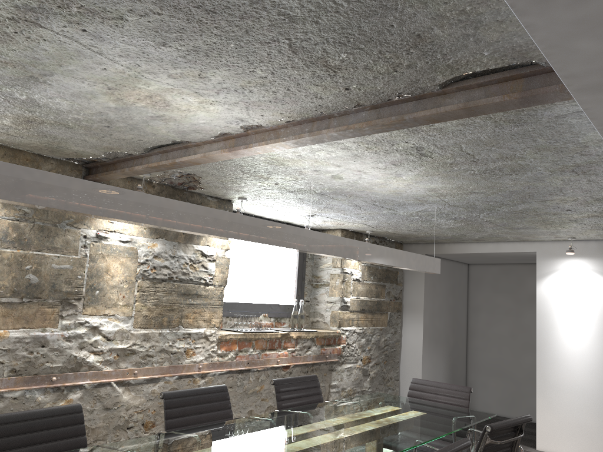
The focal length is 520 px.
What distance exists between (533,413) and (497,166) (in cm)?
508

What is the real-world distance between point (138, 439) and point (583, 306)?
15.1 ft

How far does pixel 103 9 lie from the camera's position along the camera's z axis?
145 cm

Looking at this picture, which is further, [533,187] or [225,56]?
[533,187]

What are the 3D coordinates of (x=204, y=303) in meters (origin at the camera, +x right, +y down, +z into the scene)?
(-0.75, 0.61, 4.07)

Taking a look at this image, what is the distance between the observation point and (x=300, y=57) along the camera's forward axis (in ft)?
5.46

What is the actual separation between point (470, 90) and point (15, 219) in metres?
2.58

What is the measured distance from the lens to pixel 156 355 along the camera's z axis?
3.70m

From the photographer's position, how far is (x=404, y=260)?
3432 mm

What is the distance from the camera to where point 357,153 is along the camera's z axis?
8.88ft

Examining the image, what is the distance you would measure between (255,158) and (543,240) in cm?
389

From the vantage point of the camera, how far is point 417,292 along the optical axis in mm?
6410

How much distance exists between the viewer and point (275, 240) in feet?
8.09

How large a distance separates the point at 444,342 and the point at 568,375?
5.66 feet

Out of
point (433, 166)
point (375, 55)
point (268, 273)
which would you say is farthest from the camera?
point (268, 273)

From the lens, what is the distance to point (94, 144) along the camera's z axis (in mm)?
2843

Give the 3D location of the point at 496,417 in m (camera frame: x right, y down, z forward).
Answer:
(2.54, 2.50, 6.81)

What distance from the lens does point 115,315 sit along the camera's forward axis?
3481 millimetres

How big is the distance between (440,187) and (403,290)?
11.0ft

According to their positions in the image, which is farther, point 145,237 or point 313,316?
point 313,316

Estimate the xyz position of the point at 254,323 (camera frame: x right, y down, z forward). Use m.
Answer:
(-0.42, 0.86, 4.60)

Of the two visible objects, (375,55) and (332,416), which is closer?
(375,55)

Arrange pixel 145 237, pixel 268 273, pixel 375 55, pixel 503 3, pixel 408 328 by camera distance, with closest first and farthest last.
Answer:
pixel 503 3 < pixel 375 55 < pixel 145 237 < pixel 268 273 < pixel 408 328
